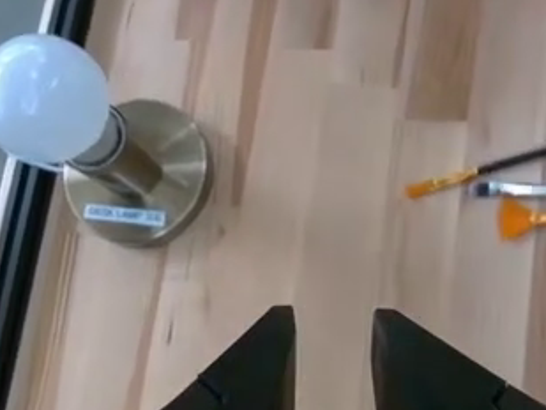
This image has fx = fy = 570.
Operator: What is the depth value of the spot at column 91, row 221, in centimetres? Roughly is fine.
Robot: 37 cm
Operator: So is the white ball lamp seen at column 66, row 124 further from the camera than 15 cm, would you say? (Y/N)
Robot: Y
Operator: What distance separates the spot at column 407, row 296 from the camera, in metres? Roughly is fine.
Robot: 0.33 m
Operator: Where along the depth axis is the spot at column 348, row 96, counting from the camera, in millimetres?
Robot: 372 mm
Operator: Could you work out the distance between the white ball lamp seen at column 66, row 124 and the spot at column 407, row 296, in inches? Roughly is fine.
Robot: 8 in
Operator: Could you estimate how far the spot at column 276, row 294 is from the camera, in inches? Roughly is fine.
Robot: 14 in
